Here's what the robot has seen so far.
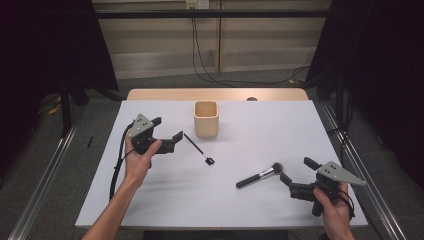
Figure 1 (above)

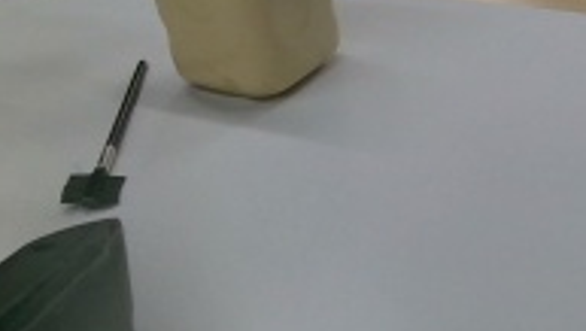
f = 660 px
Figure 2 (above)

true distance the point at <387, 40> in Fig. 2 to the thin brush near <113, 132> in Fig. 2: 7.0 inches
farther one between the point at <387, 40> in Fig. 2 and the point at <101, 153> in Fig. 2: The point at <387, 40> in Fig. 2
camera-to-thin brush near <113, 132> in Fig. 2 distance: 14.5 inches
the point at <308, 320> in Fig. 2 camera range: 9.1 inches
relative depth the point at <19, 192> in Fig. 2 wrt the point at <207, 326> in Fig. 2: 4.0 inches
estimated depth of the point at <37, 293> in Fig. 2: 2.9 inches
